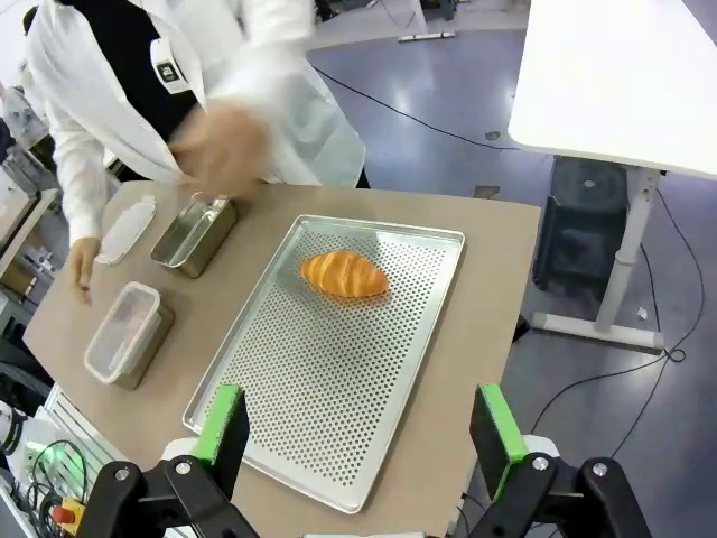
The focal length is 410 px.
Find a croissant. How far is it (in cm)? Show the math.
Location: (344, 275)
Opposite edges: (344, 249), (344, 299)
Apparent size = 299 - 249 = 50 px
True size ~ 7.2 cm
Depth = focal length * true size / apparent size = 410 * 7.2 / 50 = 59.0 cm
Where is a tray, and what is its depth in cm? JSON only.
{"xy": [326, 392], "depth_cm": 51.5}
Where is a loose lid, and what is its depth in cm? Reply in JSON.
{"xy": [127, 230], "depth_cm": 92.8}
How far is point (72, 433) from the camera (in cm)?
78.5
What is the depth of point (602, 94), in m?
0.673
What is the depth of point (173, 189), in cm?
95.8
